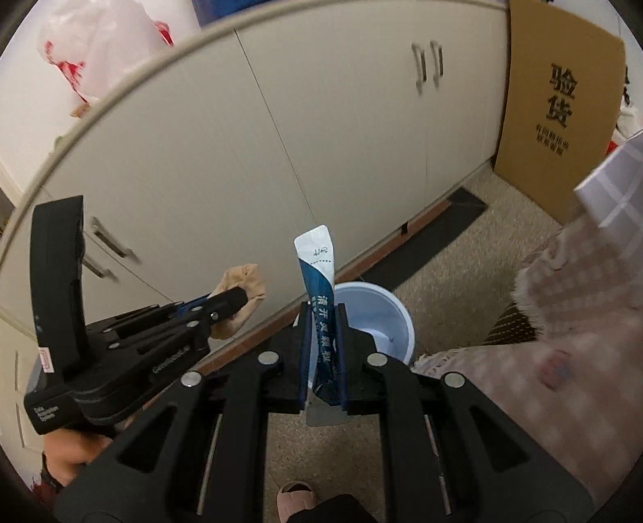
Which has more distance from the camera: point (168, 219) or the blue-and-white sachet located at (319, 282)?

The more distant is point (168, 219).

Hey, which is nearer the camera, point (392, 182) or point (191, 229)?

Point (191, 229) is the nearer one.

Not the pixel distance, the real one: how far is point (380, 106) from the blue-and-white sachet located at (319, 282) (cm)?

About 47.0 centimetres apart.

